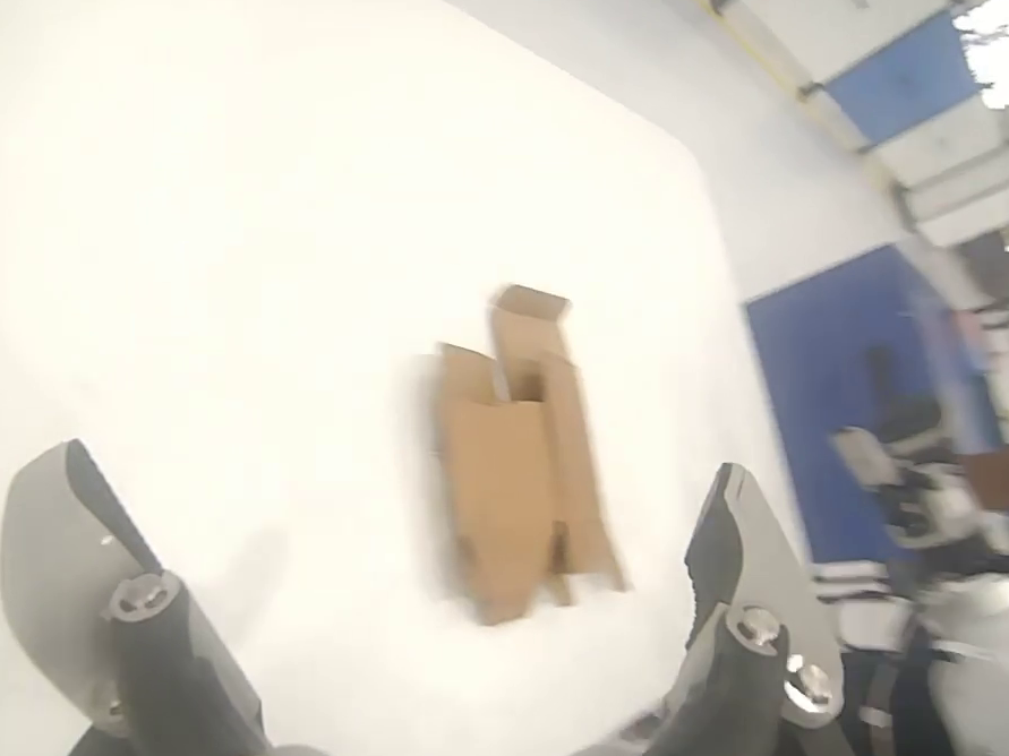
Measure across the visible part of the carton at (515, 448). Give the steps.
Actual size ≈ 19.3 cm
Opposite edges: (489, 324), (546, 595)
Size in the image = √((546 − 489)² + (595 − 324)²) = 277 px
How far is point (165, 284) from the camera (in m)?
0.258
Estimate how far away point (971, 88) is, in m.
3.696
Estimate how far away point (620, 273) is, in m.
0.520
